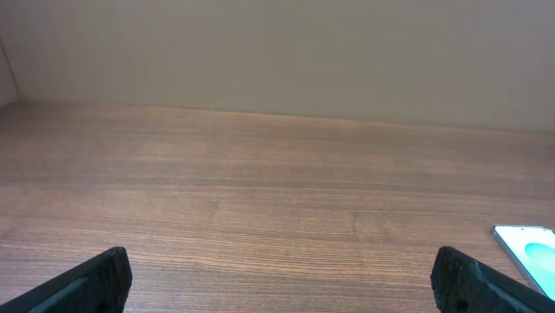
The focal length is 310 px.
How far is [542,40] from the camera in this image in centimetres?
53.9

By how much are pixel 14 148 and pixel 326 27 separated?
0.542 metres

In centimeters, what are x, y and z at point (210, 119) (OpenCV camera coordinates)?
(-12.9, -7.0, 60.1)

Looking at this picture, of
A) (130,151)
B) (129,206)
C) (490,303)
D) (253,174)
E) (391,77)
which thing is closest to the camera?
(490,303)

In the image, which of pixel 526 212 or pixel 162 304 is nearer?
pixel 162 304

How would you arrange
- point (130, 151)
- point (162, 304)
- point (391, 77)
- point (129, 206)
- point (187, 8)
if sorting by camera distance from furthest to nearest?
point (391, 77)
point (187, 8)
point (130, 151)
point (129, 206)
point (162, 304)

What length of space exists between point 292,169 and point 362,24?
0.961 ft

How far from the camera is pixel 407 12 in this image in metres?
0.528

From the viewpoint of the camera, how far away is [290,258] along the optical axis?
0.318 meters

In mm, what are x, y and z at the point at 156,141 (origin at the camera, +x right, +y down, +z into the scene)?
(-201, -26, 521)

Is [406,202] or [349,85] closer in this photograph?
[406,202]

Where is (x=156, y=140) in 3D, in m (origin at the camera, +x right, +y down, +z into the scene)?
(-0.202, -0.027, 0.524)

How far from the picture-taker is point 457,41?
0.549 m

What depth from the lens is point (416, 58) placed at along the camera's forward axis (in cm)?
56.8

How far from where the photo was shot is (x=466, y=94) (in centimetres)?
59.8

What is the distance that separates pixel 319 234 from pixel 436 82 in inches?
16.59

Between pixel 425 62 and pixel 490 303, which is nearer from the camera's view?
pixel 490 303

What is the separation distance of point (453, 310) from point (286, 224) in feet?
0.919

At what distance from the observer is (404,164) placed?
1.602ft

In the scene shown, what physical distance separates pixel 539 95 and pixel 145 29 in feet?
2.503

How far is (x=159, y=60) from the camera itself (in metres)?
0.599

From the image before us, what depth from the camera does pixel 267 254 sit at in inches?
12.63

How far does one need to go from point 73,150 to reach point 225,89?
28.1cm
